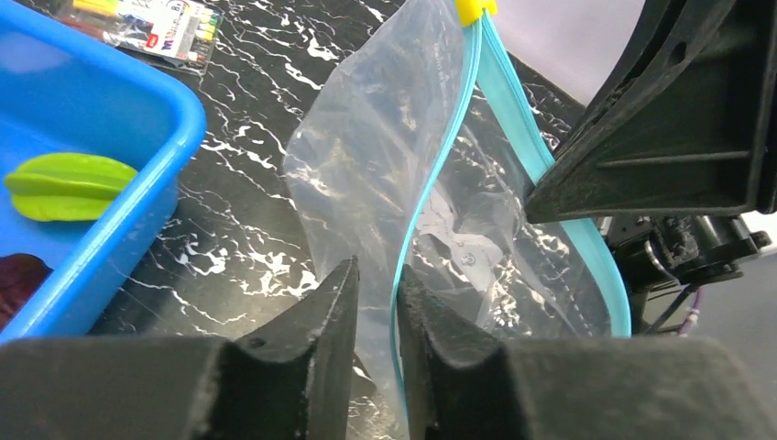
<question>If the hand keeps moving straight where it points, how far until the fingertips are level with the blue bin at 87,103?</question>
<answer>About 18.6 centimeters.</answer>
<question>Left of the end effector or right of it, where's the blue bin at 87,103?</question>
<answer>That's left.</answer>
